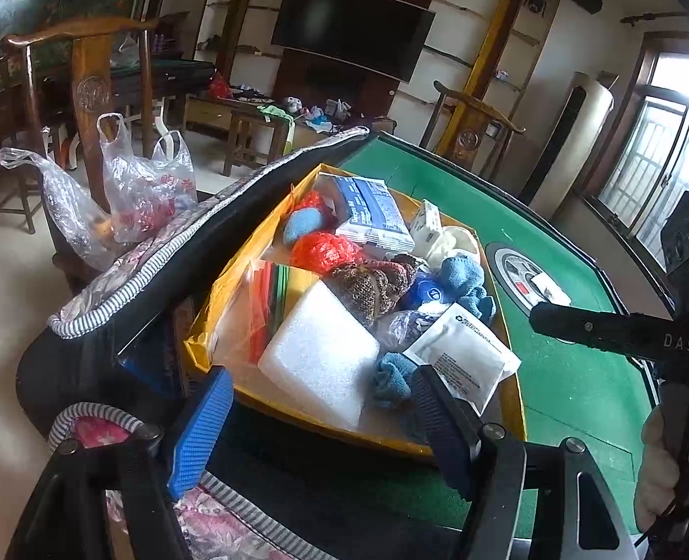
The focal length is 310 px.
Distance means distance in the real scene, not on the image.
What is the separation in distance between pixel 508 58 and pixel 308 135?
5.606ft

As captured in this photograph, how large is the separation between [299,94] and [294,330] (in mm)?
2751

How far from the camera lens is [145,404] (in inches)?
5.18

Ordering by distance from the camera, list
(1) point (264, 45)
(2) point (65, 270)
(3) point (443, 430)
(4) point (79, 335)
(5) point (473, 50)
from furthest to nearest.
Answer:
(1) point (264, 45) → (5) point (473, 50) → (2) point (65, 270) → (4) point (79, 335) → (3) point (443, 430)

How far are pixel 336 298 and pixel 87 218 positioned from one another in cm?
56.7

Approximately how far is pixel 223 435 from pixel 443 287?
219mm

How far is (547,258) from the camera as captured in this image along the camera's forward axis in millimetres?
565

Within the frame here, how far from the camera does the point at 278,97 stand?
7.830 feet

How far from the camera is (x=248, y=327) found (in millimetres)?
194

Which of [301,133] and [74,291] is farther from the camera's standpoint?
[301,133]

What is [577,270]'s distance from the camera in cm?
62.1

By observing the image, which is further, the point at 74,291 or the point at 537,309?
the point at 74,291

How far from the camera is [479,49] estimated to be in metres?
1.72

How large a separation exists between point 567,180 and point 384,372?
2390 millimetres

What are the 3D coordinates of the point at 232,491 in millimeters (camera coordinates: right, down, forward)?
(-51, 100, 113)

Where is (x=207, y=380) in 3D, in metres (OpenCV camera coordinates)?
(-0.046, 0.034, 0.093)

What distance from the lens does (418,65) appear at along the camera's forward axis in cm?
195.8

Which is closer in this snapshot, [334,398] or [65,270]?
[334,398]

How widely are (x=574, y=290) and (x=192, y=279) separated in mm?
666

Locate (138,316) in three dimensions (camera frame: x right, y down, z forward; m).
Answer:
(-0.135, 0.023, 0.169)

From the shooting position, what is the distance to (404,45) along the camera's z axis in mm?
1812

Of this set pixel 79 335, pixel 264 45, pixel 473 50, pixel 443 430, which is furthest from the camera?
pixel 264 45

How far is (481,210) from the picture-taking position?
60.1 centimetres
